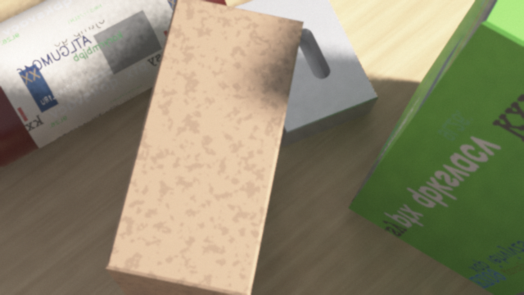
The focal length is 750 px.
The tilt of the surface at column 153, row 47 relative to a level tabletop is 51°.
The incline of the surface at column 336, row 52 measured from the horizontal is 0°.
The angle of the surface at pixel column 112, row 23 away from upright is 75°.
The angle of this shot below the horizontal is 71°.
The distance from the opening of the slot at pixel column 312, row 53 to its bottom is 0.011 m.
